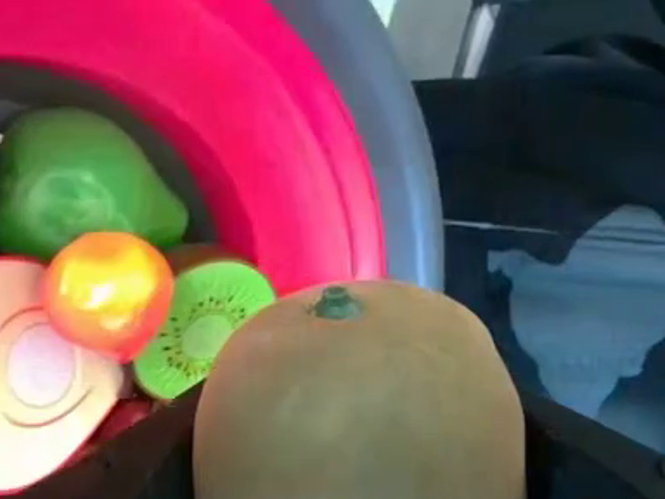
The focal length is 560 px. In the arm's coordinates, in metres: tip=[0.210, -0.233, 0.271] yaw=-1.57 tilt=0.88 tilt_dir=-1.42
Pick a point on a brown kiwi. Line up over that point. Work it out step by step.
Brown kiwi: pixel (361, 456)
Where the gripper would land: (154, 349)
Offset right in the image ≈ -0.028 m (measured in the arm's xy plane; from this camera angle, the point appears right of the landing spot)
Offset up in the image ≈ 0.008 m (measured in the arm's xy plane; from this camera angle, the point appears below the landing spot)
Image right, in the arm's axes = (cos(yaw), sin(yaw)) = (cos(-1.57), sin(-1.57)) = (0.001, -1.000)
Image up, in the arm's axes = (-sin(yaw), cos(yaw)) = (1.000, 0.001)
Move = offset right × image right + offset up × image up = -0.028 × (0.001, -1.000) + 0.008 × (1.000, 0.001) = (0.008, 0.028) m
Target = tip + move = (0.210, -0.233) + (0.008, 0.028) = (0.218, -0.205) m
Length of the move = √(0.008² + 0.028²) = 0.029 m
Already lined up (within 0.02 m)? 0.029 ≥ 0.02, so no
